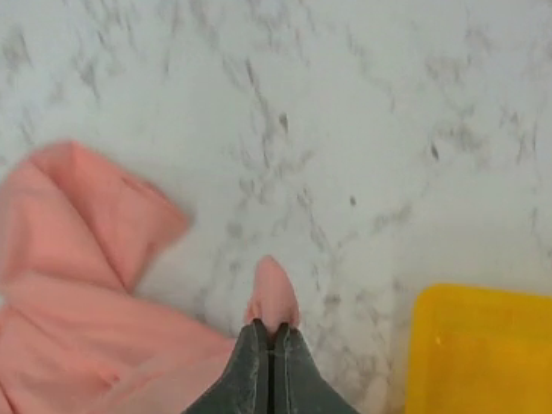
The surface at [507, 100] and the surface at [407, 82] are eighty-five millimetres apart.
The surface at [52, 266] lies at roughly four hundred seventy-one millimetres from the camera.
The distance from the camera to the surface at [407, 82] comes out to five hundred twenty millimetres.
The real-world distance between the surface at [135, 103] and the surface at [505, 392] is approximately three hundred eighty-three millimetres.
